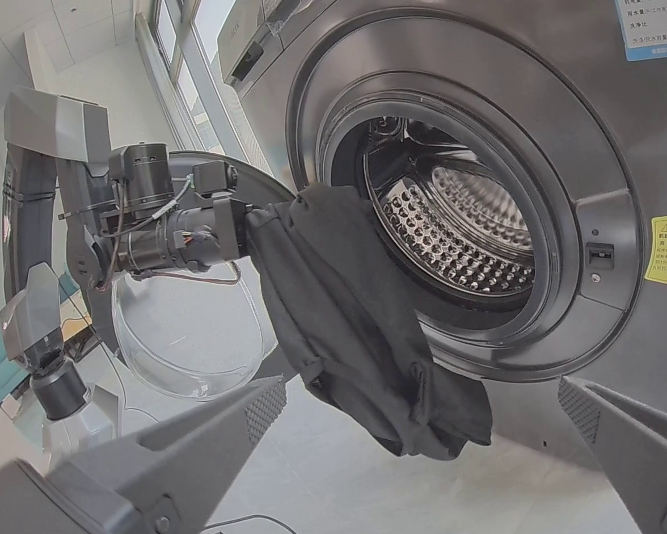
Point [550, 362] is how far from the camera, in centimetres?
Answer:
~26.1 centimetres.
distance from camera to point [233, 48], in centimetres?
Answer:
~36.2 centimetres.
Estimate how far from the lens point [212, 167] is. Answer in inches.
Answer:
~10.1 inches.
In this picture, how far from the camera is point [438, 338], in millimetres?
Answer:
~424 millimetres.
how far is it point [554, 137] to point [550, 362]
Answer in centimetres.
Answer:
~24.9 centimetres.
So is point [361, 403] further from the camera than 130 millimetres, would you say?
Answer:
Yes.
